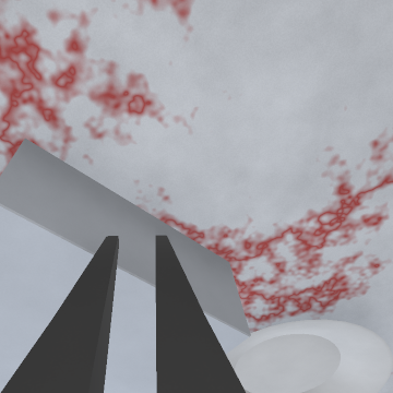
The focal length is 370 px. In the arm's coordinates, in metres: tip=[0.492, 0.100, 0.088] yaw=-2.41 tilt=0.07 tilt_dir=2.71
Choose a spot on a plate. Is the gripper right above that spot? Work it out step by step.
Plate: at (312, 358)
Spot straight below the gripper: (137, 179)
Error right in the image ≈ 0.160 m
Error up in the image ≈ -0.202 m
Image right, in the arm's axes = (cos(yaw), sin(yaw)) = (cos(-2.41), sin(-2.41)) = (-0.744, -0.668)
Image up, in the arm's axes = (-sin(yaw), cos(yaw)) = (0.668, -0.744)
Move = error right × image right + error up × image up = 0.160 × (-0.744, -0.668) + (-0.202) × (0.668, -0.744) = (-0.254, 0.043) m
Target = tip + move = (0.492, 0.100) + (-0.254, 0.043) = (0.238, 0.143) m
Length of the move = √((-0.254)² + 0.043²) = 0.258 m
Lined up (within 0.02 m)? 0.258 ≥ 0.02, so no
